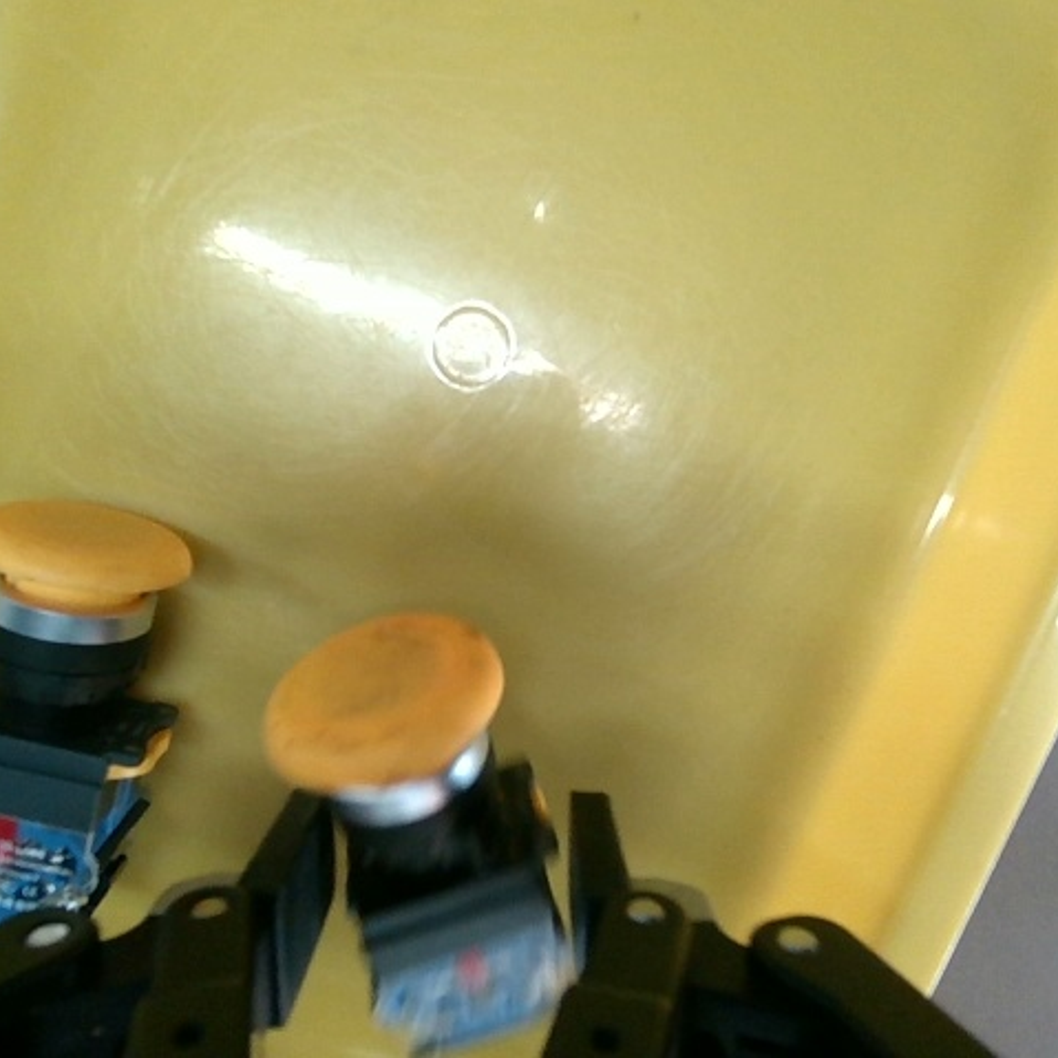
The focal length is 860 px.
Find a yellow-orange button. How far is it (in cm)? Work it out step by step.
Location: (389, 701)
Edge pixels: (263, 725), (504, 682)
Size in pixels = √((504 - 263)² + (725 - 682)²) = 245 px
Real size ≈ 4.0 cm
Depth = focal length · real size / size in pixels = 860 · 4.0 / 245 = 14.0 cm
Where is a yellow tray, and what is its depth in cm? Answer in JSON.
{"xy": [683, 263], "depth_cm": 17.5}
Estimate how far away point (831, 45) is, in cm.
17.0
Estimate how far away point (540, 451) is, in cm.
17.8
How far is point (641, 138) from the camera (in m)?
0.170
